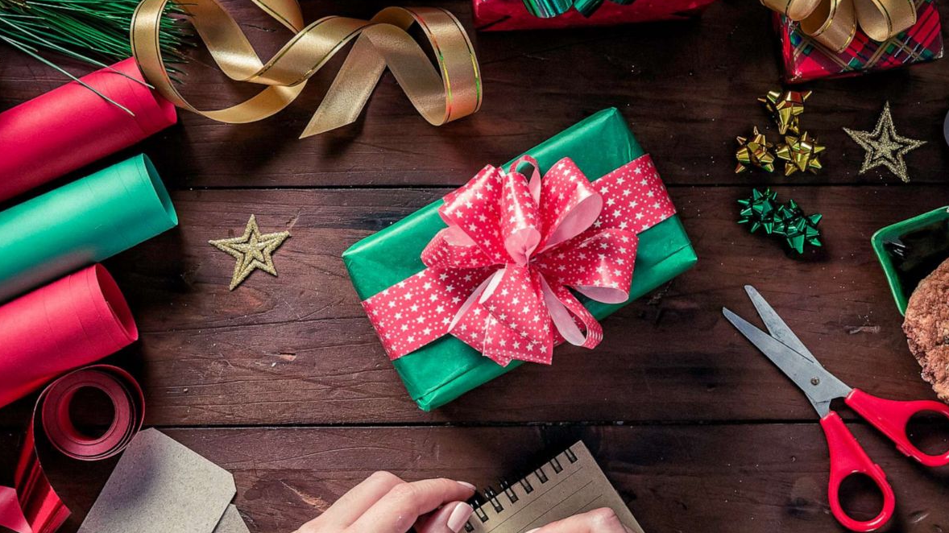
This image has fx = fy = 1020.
Input: Is it the scissors or the green wrapped gift seen at (419, 228) that's larger? Reply in plain English.
Output: The green wrapped gift is the bigger object.
Input: Using depth, how far is the green wrapped gift seen at (419, 228) from the green and red wrapped present seen at (520, 261)? Reply in plain English.
Output: My estimate is 3.0 in.
Input: Give me the depth of the scissors. Reply in plain English.
Output: About 25.5 in from the camera.
Input: What is the longest dimension of the green and red wrapped present seen at (520, 261)? Reply in plain English.
Output: I'd put the green and red wrapped present seen at (520, 261) at 7.4 in.
Input: The kraft paper notepad page seen at (558, 503) from the scissors seen at (855, 400), distance? Reply in plain English.
Output: The distance is about 7.8 in.
